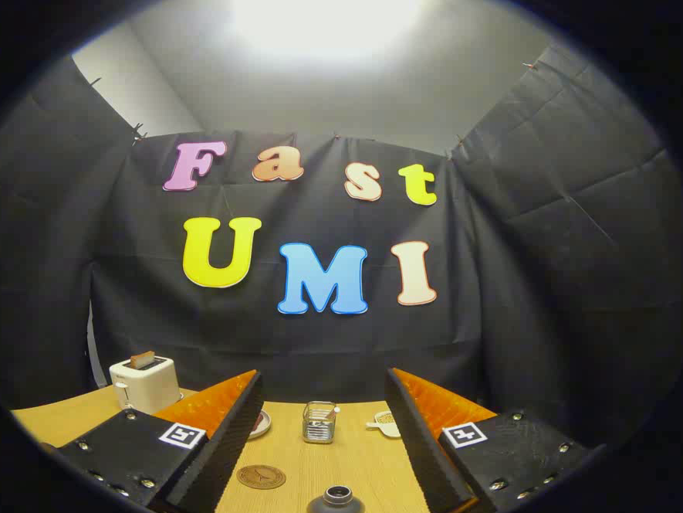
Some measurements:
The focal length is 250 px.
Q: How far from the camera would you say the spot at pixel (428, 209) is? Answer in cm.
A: 97.2 cm
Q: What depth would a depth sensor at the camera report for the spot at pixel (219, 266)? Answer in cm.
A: 82.9 cm
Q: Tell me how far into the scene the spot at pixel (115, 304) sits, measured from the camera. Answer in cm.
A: 73.2 cm
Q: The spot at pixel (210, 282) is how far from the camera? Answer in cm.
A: 80.7 cm
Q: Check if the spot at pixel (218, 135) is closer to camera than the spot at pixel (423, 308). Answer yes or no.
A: no
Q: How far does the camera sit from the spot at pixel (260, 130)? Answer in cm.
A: 103.1 cm
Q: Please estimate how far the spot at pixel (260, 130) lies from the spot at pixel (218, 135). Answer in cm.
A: 21.6 cm
